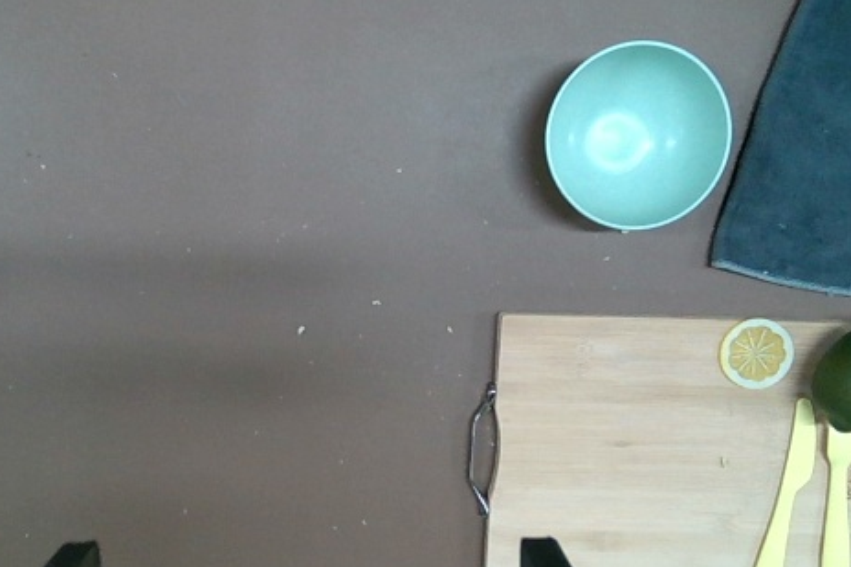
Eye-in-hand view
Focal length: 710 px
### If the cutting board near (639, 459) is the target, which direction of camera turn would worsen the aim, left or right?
left

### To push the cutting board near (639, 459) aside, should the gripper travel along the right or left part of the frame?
right

